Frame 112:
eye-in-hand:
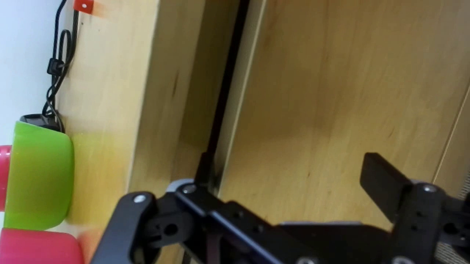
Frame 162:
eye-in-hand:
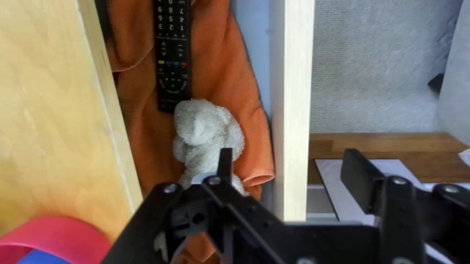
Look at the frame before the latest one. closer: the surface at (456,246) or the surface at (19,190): the surface at (456,246)
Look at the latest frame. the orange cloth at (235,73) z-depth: 401 mm
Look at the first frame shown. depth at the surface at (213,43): 141 mm
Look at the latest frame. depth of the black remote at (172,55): 377 mm
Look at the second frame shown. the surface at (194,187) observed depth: 124 mm
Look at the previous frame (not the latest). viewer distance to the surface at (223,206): 95 mm
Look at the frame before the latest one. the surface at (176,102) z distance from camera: 136 mm
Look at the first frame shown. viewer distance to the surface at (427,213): 92 mm
